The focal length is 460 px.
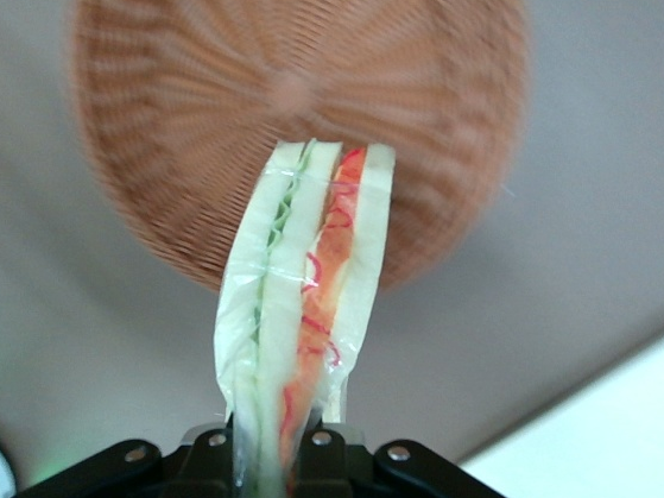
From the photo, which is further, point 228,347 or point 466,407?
point 466,407

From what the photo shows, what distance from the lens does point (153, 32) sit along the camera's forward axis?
328 mm

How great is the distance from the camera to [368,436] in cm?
41.9

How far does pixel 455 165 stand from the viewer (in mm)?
306

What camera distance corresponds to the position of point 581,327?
0.355m

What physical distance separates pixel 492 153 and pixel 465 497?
0.751 ft

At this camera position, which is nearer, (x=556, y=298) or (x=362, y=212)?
(x=362, y=212)

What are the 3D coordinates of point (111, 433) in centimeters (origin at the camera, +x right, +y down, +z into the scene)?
(-23.4, 19.5, 47.5)

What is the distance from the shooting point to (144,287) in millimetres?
413

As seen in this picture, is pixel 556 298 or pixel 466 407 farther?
pixel 466 407

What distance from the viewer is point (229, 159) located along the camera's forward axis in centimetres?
35.1

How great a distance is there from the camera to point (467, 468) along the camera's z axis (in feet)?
1.331

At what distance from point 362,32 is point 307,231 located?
0.693 feet

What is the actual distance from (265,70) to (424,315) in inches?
8.79

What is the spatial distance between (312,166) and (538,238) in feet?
0.756

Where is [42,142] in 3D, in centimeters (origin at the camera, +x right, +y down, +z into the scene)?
(-24.9, -9.2, 38.7)

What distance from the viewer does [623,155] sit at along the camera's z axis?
1.032 feet

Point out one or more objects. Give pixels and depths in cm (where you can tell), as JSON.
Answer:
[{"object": "round reddish-brown wicker basket", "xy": [291, 94], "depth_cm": 33.1}, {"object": "clear-wrapped sandwich", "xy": [309, 284]}]
